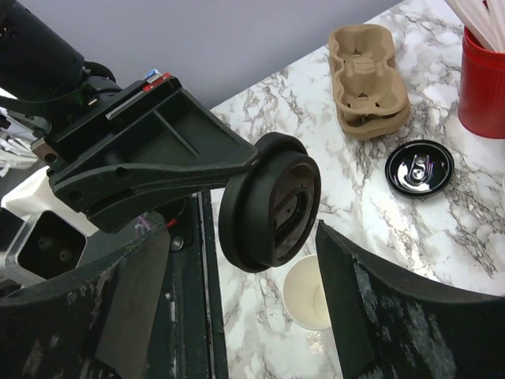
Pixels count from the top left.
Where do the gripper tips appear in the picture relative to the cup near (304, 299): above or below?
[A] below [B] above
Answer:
B
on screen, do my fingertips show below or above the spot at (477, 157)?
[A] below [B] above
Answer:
A
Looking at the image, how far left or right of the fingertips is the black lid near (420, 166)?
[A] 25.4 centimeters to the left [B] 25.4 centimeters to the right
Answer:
B
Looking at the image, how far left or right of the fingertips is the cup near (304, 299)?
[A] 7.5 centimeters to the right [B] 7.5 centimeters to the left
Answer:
A
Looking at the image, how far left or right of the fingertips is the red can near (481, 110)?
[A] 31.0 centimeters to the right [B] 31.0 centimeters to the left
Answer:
A
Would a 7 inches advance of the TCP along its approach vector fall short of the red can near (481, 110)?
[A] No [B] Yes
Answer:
B
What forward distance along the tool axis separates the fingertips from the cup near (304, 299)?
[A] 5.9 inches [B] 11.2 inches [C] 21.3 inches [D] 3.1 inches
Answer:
D
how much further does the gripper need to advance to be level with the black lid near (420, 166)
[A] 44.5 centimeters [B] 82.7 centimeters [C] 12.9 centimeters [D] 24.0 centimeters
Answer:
D
